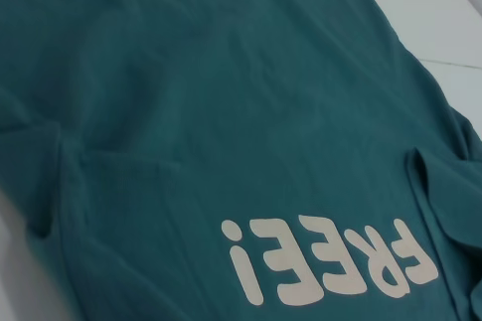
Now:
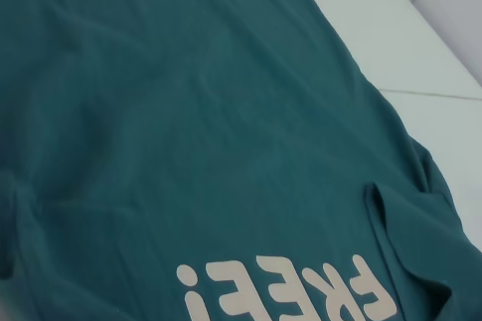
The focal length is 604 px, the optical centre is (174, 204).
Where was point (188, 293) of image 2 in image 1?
[233, 248]
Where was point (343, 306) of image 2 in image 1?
[385, 268]
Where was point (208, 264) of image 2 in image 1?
[251, 221]
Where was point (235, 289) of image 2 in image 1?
[278, 246]
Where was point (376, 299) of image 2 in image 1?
[417, 263]
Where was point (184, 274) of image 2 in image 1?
[229, 229]
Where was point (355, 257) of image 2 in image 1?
[396, 221]
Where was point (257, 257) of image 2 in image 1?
[300, 217]
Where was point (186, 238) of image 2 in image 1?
[230, 195]
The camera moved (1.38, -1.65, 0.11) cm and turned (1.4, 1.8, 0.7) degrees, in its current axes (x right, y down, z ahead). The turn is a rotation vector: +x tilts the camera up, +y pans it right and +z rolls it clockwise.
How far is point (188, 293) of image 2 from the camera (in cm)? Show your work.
Match in image 1: (233, 248)
Lens distortion: small
Corrected for the turn = (233, 248) rotated by (-1.4, -1.8, -0.7) degrees = (215, 262)
Disparity in y = 262 - 293 = -31 px
Pixels from centre = 262 - 204 = 58 px
Depth = (focal length * move down - pixels from centre * move ahead) / disparity = (604 * (-1.65) - 58 * 0.11) / (-31) = (-996.6 - 6.38) / (-31) = -1002.98 / (-31) = 32.4 cm
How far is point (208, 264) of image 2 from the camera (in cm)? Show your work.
Match in image 1: (251, 221)
Lens distortion: small
Corrected for the turn = (251, 221) rotated by (-1.4, -1.8, -0.7) degrees = (232, 235)
Disparity in y = 235 - 264 = -29 px
Pixels from centre = 235 - 204 = 31 px
Depth = (focal length * move down - pixels from centre * move ahead) / disparity = (604 * (-1.65) - 31 * 0.11) / (-29) = (-996.6 - 3.41) / (-29) = -1000.01 / (-29) = 34.5 cm
